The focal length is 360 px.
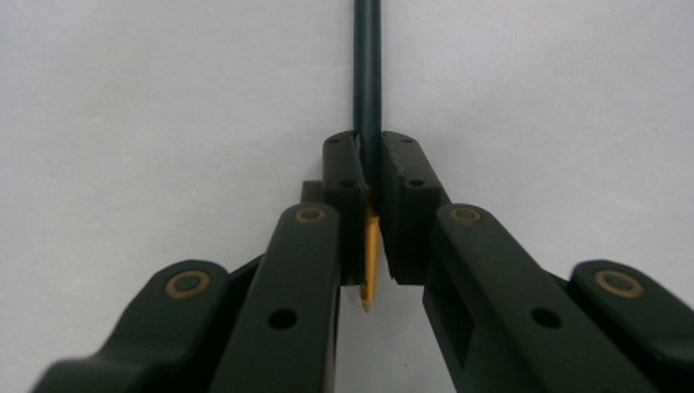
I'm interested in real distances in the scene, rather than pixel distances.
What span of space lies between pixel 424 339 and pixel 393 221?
0.054 metres

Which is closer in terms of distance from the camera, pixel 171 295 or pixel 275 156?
pixel 171 295

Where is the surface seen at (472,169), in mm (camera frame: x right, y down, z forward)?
(39, -8, 109)

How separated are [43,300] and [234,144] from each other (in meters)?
0.077

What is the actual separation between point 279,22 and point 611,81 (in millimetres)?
101

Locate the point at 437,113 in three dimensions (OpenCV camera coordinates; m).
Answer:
(0.028, -0.025, 0.107)

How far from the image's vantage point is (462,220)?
0.250 ft

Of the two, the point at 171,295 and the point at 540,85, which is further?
the point at 540,85

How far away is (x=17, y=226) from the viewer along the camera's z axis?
0.105 meters

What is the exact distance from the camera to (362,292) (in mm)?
109

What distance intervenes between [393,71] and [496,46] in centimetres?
3.2

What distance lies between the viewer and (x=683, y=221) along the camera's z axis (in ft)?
0.378

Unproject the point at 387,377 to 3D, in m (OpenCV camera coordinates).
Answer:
(0.014, 0.061, 0.118)

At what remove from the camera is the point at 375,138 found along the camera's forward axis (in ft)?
0.328

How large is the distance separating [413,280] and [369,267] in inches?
0.59

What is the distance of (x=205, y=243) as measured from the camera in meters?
0.109

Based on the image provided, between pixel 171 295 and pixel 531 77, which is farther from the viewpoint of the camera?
pixel 531 77

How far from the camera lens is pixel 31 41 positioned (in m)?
0.098

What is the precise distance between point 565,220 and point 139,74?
0.137m

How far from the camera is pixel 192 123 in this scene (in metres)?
0.104

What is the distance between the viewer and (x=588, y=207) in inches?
4.45
